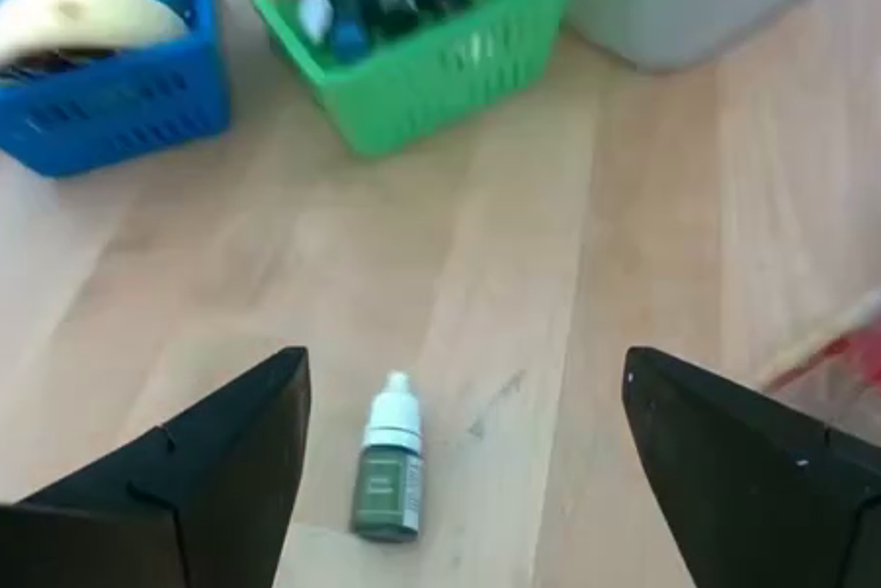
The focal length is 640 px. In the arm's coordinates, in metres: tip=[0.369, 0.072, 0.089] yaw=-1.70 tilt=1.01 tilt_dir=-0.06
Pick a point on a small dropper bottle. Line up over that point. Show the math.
Small dropper bottle: pixel (387, 473)
Going straight down, the gripper lands at: (482, 518)
Gap right in the image ≈ -0.024 m
Gap up in the image ≈ 0.008 m
Image right, in the arm's axes = (cos(yaw), sin(yaw)) = (cos(-1.70), sin(-1.70)) = (-0.129, -0.992)
Image up, in the arm's axes = (-sin(yaw), cos(yaw)) = (0.992, -0.129)
Move = gap right × image right + gap up × image up = -0.024 × (-0.129, -0.992) + 0.008 × (0.992, -0.129) = (0.011, 0.023) m
Goal = tip + move = (0.369, 0.072) + (0.011, 0.023) = (0.380, 0.095) m
Length of the move = √(0.011² + 0.023²) = 0.025 m
Lined up before moving (within 0.02 m)? 0.025 ≥ 0.02, so no
